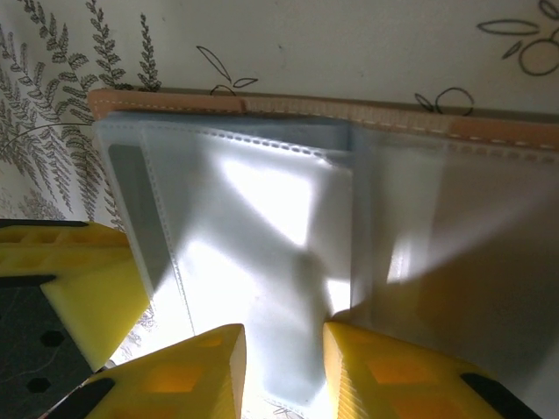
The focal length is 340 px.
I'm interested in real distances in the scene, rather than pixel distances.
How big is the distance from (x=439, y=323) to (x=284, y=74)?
0.066 meters

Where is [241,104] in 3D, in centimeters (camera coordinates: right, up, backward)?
(-0.9, 2.5, -8.2)

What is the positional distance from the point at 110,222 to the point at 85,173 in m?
0.023

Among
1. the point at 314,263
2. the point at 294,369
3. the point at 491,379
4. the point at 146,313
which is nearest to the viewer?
the point at 491,379

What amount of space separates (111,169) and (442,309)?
0.304 ft

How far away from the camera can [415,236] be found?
0.230 ft

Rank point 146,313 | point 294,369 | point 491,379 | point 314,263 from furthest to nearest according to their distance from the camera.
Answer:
point 146,313 → point 294,369 → point 314,263 → point 491,379

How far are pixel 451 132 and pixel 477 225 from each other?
0.060 feet

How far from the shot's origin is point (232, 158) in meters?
0.078

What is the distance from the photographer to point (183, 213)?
0.097m

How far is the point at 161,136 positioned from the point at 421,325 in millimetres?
78

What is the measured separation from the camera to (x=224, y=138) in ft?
0.252

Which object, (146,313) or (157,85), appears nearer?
(157,85)

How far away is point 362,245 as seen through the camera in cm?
7.7

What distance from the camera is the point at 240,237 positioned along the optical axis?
90mm

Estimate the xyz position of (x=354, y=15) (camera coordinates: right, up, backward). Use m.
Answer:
(0.013, 0.035, -0.060)

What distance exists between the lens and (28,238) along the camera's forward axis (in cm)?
12.4

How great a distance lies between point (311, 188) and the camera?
7.3 centimetres

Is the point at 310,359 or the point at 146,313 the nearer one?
the point at 310,359

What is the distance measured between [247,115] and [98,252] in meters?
0.076

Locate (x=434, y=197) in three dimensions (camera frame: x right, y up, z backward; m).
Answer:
(0.030, 0.002, -0.065)

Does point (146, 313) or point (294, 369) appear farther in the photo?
point (146, 313)

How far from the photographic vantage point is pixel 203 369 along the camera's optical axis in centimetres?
6.8
